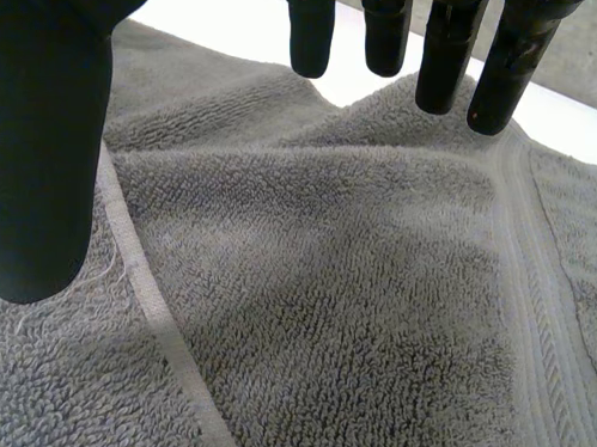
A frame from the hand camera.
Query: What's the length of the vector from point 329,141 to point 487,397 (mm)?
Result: 153 millimeters
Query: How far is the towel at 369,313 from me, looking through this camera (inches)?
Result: 7.0 inches
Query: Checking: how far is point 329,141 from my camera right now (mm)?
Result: 261 millimeters
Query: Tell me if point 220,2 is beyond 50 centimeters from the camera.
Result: Yes
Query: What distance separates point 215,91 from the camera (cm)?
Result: 29.1 centimeters
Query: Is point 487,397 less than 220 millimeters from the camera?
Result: Yes
